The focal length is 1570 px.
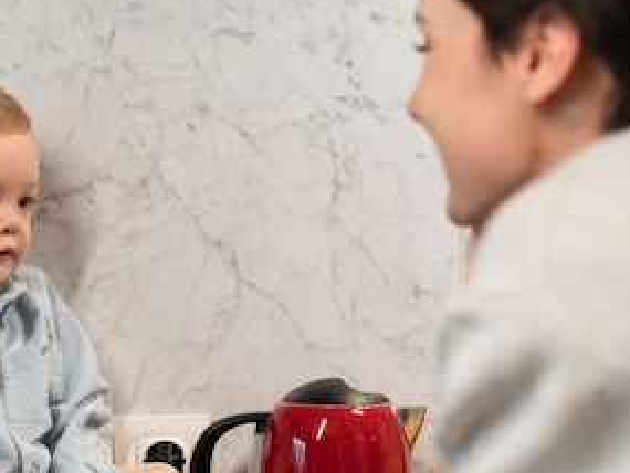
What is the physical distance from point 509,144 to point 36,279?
33.6 inches

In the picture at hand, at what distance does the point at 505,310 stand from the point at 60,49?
3.62 ft

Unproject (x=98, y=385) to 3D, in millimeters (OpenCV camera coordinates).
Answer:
(-227, 157, 1637)

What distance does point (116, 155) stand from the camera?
172 centimetres

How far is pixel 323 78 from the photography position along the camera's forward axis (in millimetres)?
1731

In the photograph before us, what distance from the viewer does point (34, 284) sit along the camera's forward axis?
1.64 metres

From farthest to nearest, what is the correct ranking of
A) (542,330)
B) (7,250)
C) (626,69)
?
(7,250) → (626,69) → (542,330)

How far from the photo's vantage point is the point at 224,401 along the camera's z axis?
67.8 inches

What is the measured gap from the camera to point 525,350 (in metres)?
0.70

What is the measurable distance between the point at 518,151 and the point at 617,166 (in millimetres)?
184

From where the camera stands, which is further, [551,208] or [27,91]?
[27,91]

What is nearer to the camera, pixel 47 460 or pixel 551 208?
pixel 551 208

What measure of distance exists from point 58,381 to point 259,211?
0.29 metres

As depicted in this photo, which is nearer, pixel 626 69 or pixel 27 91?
pixel 626 69

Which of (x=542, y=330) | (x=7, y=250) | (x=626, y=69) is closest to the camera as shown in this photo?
(x=542, y=330)

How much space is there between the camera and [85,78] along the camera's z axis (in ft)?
5.63

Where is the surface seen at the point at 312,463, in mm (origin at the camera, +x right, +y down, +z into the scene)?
(-2, 223, 1546)

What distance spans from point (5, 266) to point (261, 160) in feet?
1.06

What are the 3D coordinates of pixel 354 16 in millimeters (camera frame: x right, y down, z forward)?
(44, -242, 1734)

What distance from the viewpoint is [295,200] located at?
173 centimetres

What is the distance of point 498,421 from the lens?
2.40 feet

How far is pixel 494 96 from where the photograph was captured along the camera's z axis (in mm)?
900

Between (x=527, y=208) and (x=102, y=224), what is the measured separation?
1.04 metres
